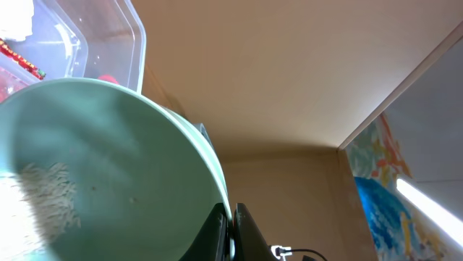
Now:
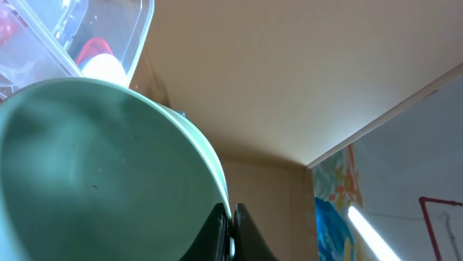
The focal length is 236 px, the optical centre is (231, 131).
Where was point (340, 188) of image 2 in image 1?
[381, 162]
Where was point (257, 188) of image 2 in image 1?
[293, 181]
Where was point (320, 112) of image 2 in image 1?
[338, 91]
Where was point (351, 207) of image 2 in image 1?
[398, 180]
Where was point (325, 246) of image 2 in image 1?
[379, 226]
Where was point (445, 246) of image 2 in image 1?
out of view
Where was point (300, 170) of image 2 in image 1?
[333, 153]
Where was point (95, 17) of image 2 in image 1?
[97, 57]
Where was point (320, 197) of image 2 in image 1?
[362, 176]
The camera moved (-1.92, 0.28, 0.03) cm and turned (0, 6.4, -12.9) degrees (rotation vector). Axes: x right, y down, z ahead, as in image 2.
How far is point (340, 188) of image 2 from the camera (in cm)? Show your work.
Same point in image 1: (381, 162)
Lens distortion: small
Without the rotation = (381, 162) rotated by (0, -6.4, 12.9) degrees = (337, 188)
Parallax in x = 337 - 340 = -3 px, too small to triangulate
Depth: about 171.3 cm
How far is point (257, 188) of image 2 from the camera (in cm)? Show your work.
Same point in image 1: (293, 181)
Lens distortion: small
Without the rotation = (293, 181) rotated by (0, -6.4, 12.9) degrees = (253, 189)
Parallax in x = 253 - 257 = -4 px, too small to triangulate
Depth: about 109.0 cm
